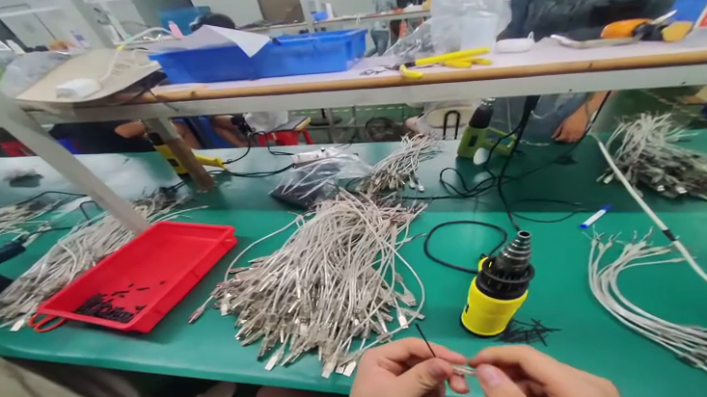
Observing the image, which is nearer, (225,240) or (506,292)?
(506,292)

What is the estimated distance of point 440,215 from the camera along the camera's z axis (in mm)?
825

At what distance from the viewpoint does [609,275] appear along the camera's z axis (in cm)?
56.1

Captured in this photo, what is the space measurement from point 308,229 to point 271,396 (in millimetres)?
457

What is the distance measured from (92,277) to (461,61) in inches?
37.94

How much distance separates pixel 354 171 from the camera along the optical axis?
1040mm

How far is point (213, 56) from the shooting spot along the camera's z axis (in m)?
0.588

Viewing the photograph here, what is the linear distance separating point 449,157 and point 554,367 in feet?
3.612

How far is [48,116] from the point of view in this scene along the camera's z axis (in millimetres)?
662

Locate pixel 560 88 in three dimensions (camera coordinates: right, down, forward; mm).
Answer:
(291, -197, 465)

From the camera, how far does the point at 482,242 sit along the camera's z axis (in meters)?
0.689

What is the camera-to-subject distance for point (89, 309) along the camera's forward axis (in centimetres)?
64.3

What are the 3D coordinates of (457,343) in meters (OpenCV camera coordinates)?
(0.179, 0.327, 0.455)

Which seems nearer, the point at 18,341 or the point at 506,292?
the point at 506,292

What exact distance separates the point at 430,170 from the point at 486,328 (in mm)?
780

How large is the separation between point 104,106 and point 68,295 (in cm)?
54.0

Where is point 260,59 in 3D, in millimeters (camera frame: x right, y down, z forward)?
(-150, -292, 584)

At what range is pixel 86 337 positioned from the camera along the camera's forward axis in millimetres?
596

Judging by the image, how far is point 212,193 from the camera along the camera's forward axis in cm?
112.8

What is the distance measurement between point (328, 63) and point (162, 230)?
674 mm
